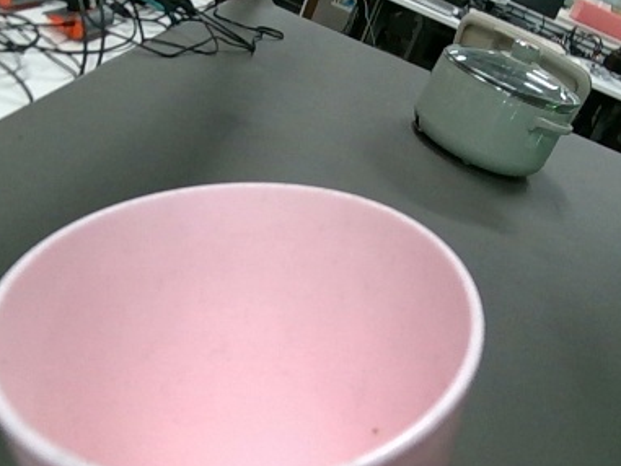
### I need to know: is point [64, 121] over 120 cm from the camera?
No.

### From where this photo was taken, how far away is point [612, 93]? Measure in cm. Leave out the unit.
247.9

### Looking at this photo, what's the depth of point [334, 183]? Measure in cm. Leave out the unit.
81.0

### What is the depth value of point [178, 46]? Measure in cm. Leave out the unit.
102.2

